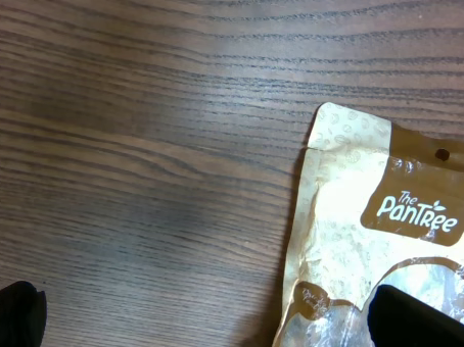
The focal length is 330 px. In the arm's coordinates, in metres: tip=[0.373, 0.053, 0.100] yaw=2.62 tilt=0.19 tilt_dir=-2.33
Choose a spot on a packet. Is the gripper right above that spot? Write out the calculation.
Packet: at (409, 212)
Spot straight below the gripper: (188, 193)
Error right in the image ≈ 0.130 m
Error up in the image ≈ -0.007 m
Image right, in the arm's axes = (cos(yaw), sin(yaw)) = (cos(2.62), sin(2.62)) = (-0.867, 0.498)
Image up, in the arm's axes = (-sin(yaw), cos(yaw)) = (-0.498, -0.867)
Move = error right × image right + error up × image up = 0.130 × (-0.867, 0.498) + (-0.007) × (-0.498, -0.867) = (-0.109, 0.071) m
New position = tip + move = (0.373, 0.053) + (-0.109, 0.071) = (0.264, 0.124) m
Distance to move = √((-0.109)² + 0.071²) = 0.130 m
Lined up (within 0.02 m)? 0.130 ≥ 0.02, so no
